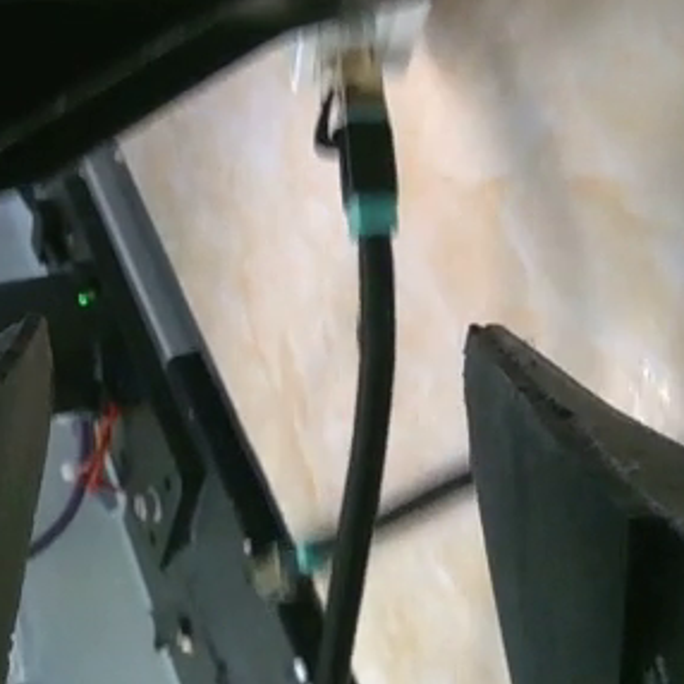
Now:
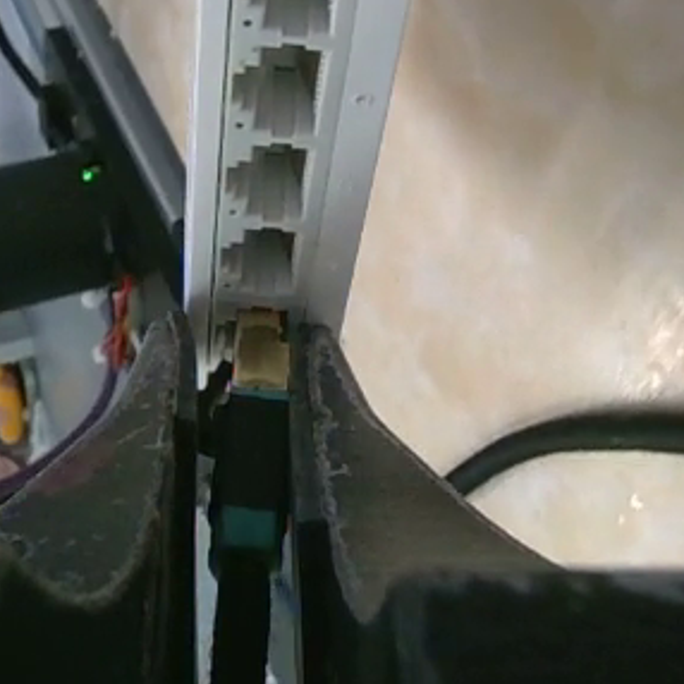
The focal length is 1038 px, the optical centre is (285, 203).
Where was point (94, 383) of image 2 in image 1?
[51, 497]
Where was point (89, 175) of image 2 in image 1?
[85, 300]
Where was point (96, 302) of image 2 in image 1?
[75, 426]
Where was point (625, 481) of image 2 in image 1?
out of view
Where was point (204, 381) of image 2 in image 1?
on the gripper
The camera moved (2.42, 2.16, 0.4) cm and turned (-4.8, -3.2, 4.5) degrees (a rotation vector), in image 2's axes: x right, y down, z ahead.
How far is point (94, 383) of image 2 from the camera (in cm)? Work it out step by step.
In image 1: (51, 497)
Lens distortion: small
With the camera's turn undone = (51, 497) rotated by (4.8, 3.2, -4.5) degrees = (135, 417)
Parallax in x = 135 - 94 = 41 px
Pixels from centre = 135 - 285 = -150 px
Depth = (focal length · move right - pixels from centre · move ahead) / parallax = (1038 · 2.42 - (-150) · 0.4) / 41 = (2511.96 - (-60)) / 41 = 2571.96 / 41 = 62.7 cm
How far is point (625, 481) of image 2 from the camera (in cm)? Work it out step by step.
In image 1: out of view, so can't triangulate
Estimated depth ≈ 18.3 cm
